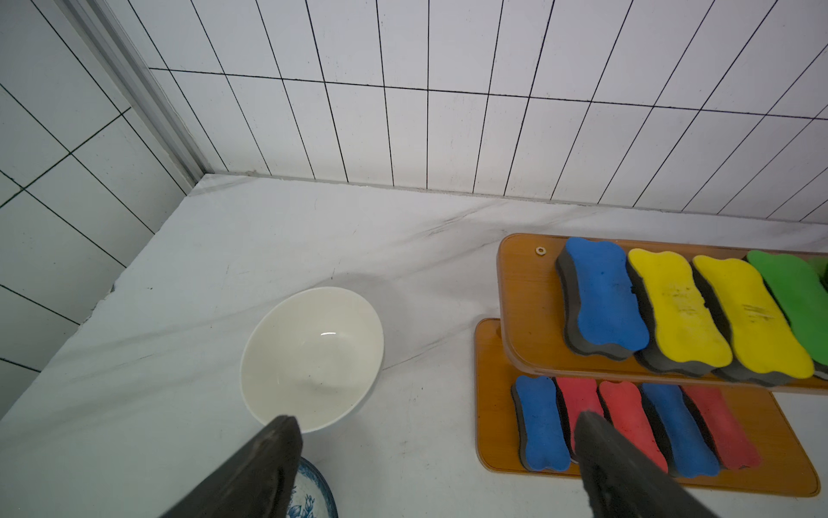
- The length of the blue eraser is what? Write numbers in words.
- seven centimetres
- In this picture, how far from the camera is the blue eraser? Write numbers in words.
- sixteen centimetres
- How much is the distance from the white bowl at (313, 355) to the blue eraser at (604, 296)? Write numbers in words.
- twenty-six centimetres
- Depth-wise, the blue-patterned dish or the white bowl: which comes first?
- the blue-patterned dish
